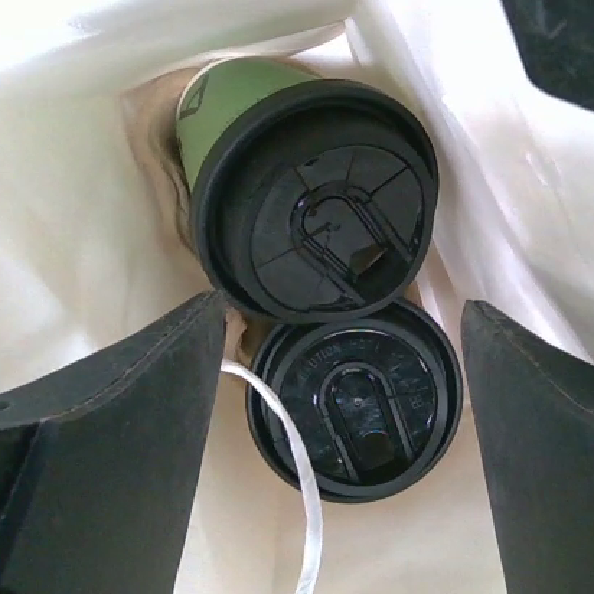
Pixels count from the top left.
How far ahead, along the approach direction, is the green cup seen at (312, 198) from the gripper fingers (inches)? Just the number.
1.3

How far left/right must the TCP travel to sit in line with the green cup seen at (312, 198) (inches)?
left: 0.3

